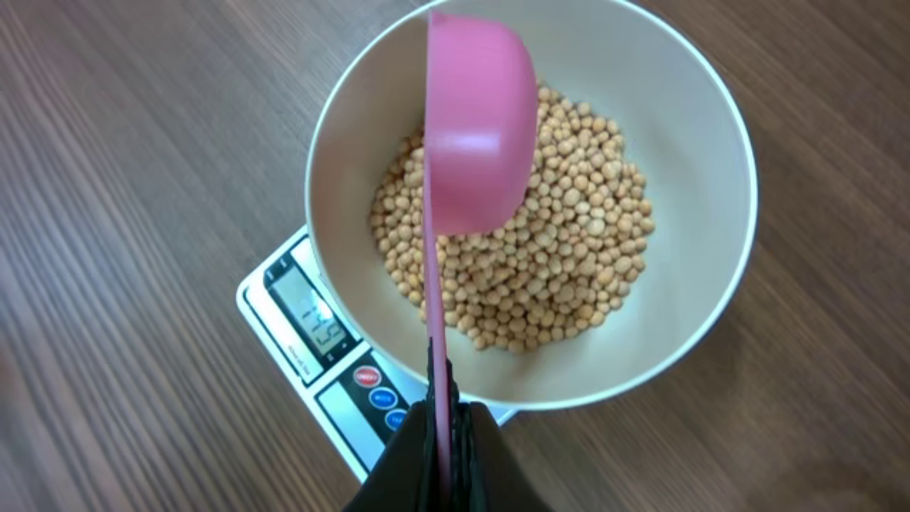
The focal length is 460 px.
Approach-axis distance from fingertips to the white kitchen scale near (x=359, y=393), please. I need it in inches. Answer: 4.8 in.
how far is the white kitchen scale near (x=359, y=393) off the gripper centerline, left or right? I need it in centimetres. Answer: Left: 4.9 cm.
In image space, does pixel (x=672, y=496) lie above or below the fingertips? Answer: Below.
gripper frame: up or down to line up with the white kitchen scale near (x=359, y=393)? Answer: Down.
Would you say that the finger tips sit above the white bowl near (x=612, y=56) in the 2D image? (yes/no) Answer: No.
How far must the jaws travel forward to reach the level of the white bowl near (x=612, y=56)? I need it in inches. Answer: 5.8 in.
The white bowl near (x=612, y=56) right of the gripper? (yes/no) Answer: Yes.
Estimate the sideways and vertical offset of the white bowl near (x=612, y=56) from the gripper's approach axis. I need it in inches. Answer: Right: 2.7 in, up: 2.6 in.
